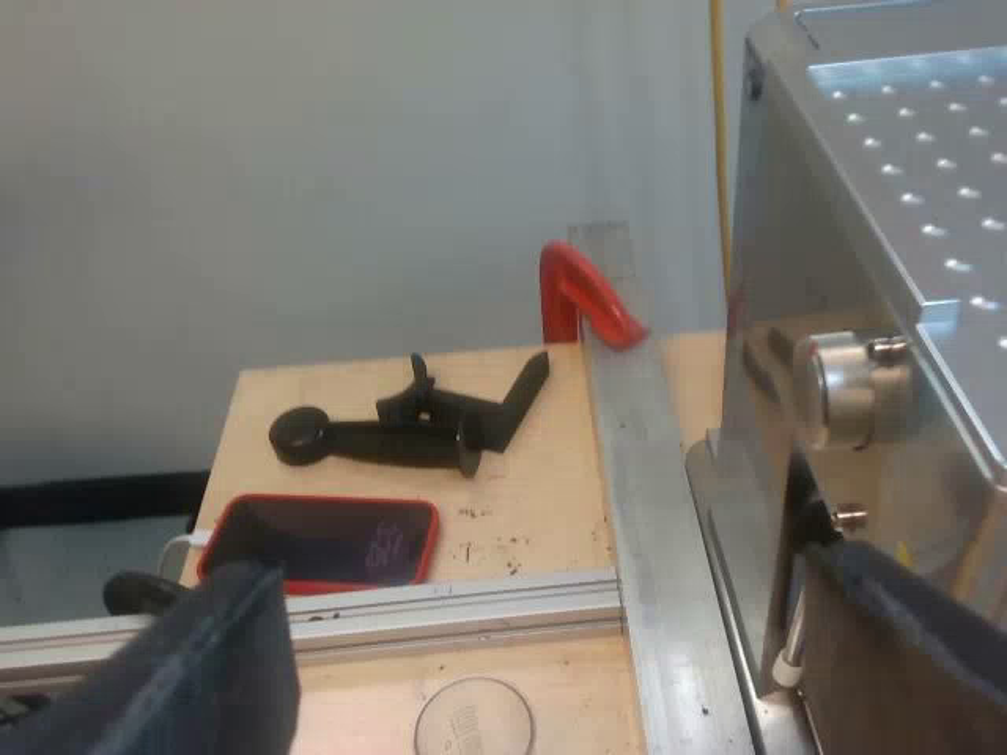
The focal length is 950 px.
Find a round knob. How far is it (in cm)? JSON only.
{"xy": [841, 392], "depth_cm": 27.6}
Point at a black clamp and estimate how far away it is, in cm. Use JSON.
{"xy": [408, 430], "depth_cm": 67.4}
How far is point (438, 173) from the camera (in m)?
1.025
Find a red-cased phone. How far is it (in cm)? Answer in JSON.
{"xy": [323, 540], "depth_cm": 61.7}
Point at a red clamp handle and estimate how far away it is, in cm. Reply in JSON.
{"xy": [586, 298], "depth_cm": 70.1}
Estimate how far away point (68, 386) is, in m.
1.258
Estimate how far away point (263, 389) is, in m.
0.751
